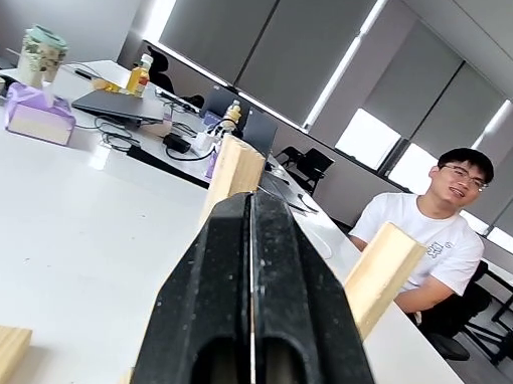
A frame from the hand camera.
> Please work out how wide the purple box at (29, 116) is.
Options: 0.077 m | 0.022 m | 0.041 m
0.077 m
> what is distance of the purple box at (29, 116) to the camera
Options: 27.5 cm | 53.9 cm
53.9 cm
